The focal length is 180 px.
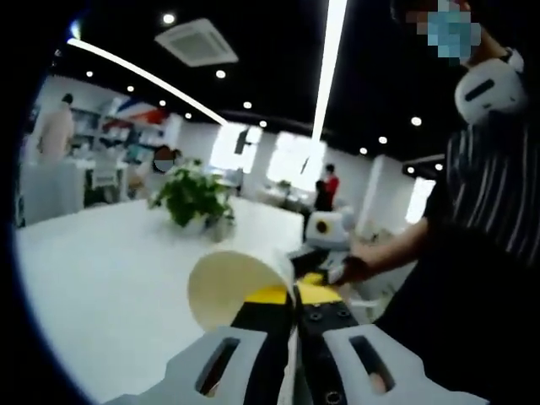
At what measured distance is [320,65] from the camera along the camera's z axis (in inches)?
84.55

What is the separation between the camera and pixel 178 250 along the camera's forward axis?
625 mm

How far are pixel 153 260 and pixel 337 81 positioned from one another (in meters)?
3.307

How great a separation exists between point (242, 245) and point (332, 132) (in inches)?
189.76

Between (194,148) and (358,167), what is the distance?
215.25 inches

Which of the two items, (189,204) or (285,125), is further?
(285,125)

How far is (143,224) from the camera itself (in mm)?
689

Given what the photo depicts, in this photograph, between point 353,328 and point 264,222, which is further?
point 264,222

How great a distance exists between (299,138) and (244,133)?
3486mm

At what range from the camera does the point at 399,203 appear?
467.9cm

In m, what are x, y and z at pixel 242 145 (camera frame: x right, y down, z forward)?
(-0.598, -0.801, 2.168)

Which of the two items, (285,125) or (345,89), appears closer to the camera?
(345,89)

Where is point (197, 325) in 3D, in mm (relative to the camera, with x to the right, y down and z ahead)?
(-224, 288, 331)

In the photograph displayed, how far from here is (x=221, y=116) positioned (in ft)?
16.577

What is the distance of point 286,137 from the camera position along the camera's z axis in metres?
5.311

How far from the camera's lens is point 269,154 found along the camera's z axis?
5336mm

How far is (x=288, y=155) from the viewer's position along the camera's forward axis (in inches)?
209.55

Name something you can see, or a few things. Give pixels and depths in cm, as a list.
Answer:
- potted plant (192, 196): 69.8 cm
